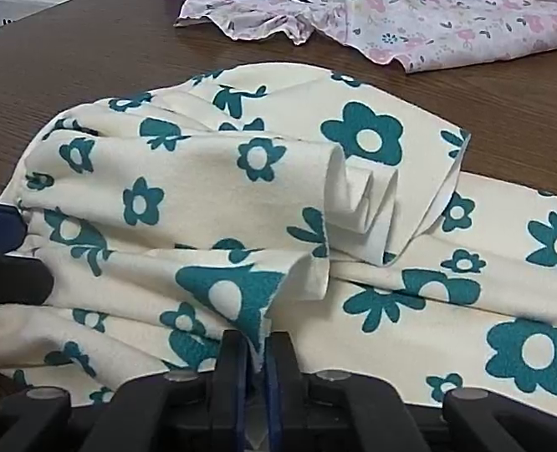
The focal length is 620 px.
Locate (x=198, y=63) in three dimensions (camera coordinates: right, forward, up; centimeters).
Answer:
(-5.1, 38.7, 10.3)

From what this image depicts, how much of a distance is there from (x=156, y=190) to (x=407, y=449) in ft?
0.33

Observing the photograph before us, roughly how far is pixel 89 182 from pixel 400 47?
0.26 meters

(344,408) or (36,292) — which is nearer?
(344,408)

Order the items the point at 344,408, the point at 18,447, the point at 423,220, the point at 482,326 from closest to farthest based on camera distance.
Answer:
the point at 18,447 < the point at 344,408 < the point at 482,326 < the point at 423,220

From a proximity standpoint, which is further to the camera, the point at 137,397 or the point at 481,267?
the point at 481,267

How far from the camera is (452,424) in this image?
0.09m

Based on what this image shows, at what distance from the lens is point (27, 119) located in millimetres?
332

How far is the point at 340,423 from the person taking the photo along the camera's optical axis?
92mm

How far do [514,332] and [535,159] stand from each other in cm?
13.2

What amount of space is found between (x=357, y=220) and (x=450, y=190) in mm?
66

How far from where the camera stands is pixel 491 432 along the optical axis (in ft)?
0.25

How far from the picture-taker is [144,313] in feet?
0.51

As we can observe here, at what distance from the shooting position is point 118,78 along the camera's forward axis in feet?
1.23

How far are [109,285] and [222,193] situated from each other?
0.140 feet

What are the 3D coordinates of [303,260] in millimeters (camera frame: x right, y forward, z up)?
(6, 143, -8)

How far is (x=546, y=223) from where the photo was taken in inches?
8.11

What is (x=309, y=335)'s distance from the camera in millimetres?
172

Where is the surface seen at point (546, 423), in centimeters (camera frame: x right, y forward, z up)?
(3.7, 7.8, -2.8)

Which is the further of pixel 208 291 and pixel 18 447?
pixel 208 291

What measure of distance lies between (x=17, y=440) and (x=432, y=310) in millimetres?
134

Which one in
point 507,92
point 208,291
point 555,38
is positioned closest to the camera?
point 208,291

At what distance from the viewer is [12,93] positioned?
0.37 metres
